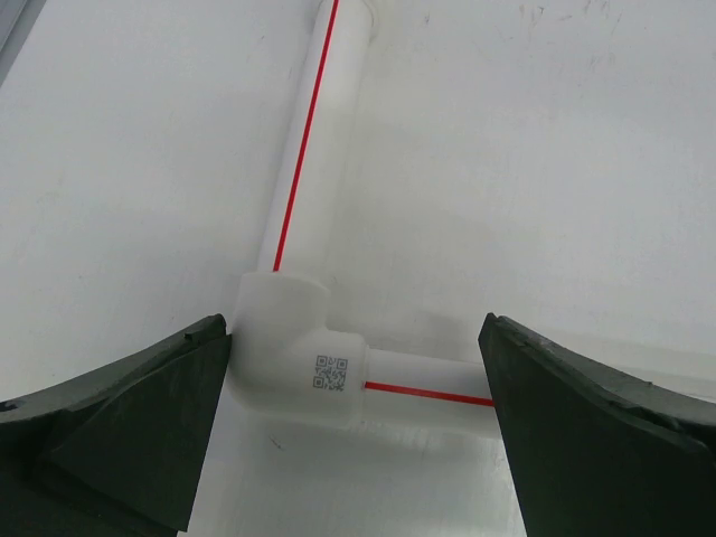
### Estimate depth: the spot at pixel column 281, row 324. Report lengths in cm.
15.0 centimetres

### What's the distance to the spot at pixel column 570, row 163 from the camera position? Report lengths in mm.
198 millimetres

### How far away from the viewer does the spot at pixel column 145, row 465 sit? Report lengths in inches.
3.7 inches

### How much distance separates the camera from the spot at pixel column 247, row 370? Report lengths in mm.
145 millimetres

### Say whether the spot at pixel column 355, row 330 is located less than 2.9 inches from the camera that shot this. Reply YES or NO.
NO

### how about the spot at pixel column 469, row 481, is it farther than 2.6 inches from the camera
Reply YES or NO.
YES

